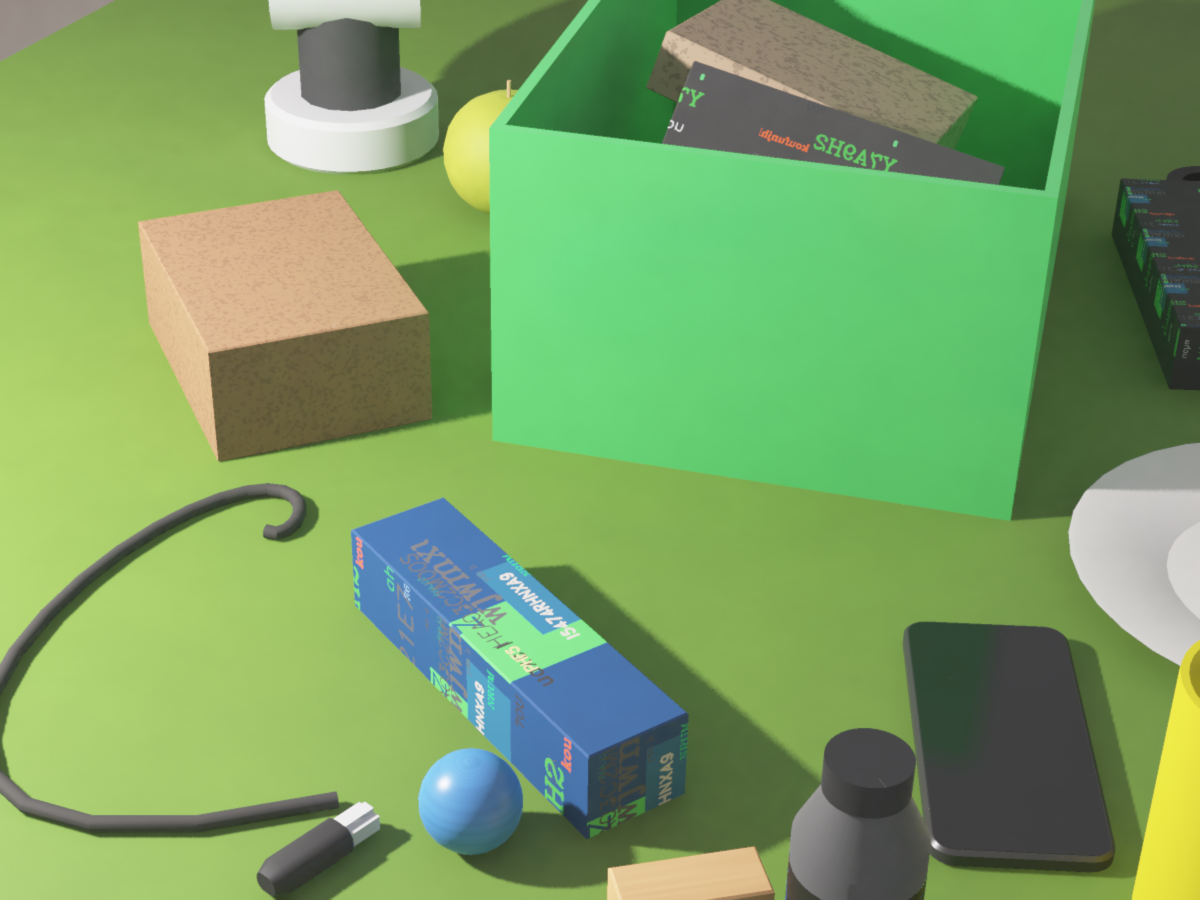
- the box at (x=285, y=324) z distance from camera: 1021 millimeters
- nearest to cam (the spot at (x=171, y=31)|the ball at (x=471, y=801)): the ball at (x=471, y=801)
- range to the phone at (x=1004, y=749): 843 millimeters
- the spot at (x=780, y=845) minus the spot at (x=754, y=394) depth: -194 millimeters
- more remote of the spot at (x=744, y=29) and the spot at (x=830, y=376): the spot at (x=744, y=29)
